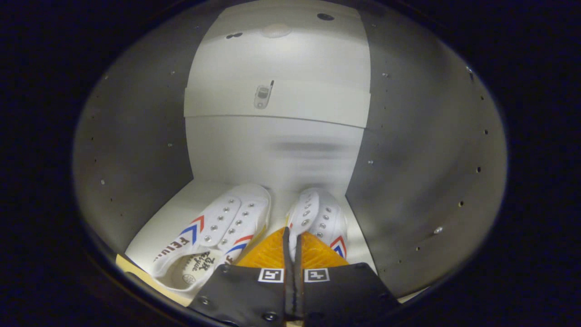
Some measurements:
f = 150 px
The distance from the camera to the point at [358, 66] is 17.8 cm.
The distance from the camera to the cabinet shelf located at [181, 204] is 19.9 cm.
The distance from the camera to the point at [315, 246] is 10.7 cm.
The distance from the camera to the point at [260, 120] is 23.2 cm.
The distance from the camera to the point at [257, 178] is 28.2 cm.
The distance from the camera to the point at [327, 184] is 28.1 cm.
